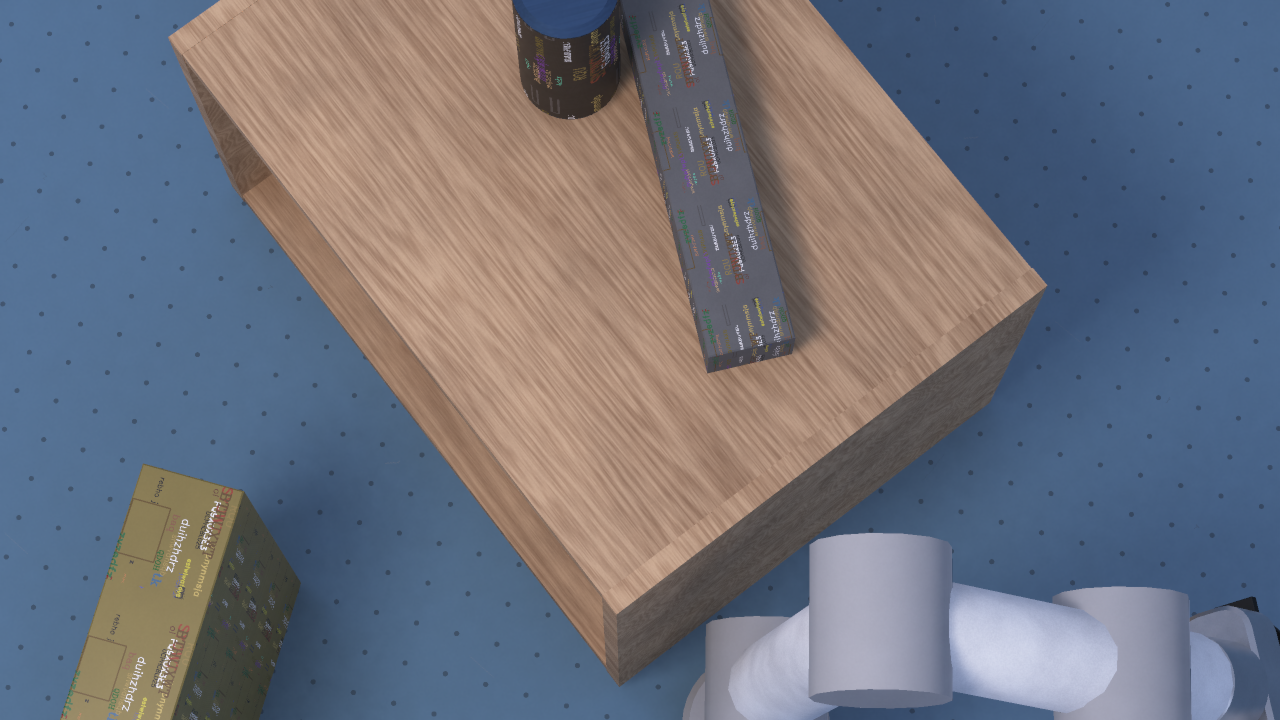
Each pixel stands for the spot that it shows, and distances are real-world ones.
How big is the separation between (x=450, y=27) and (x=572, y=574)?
364 millimetres

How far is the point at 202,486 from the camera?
1.584m

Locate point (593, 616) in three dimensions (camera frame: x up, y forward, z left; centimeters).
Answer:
(-15.2, 183.7, 2.7)

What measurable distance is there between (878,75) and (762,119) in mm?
307

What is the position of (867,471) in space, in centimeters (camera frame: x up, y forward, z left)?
(-6.3, 176.7, -12.9)

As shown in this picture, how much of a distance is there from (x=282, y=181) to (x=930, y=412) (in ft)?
1.261

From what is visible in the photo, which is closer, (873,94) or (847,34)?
(873,94)

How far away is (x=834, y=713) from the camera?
183.6cm

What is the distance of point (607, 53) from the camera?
5.127ft

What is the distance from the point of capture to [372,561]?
1.858 metres

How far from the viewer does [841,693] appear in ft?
4.598

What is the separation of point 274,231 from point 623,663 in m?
0.355

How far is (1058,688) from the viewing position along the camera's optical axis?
1.446 meters

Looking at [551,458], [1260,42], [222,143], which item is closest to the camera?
[551,458]

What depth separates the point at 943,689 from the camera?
1.400 metres

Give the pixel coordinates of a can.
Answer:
[568,54]

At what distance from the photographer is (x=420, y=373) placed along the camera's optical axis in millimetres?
1872

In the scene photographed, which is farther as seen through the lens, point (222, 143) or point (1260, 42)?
point (1260, 42)
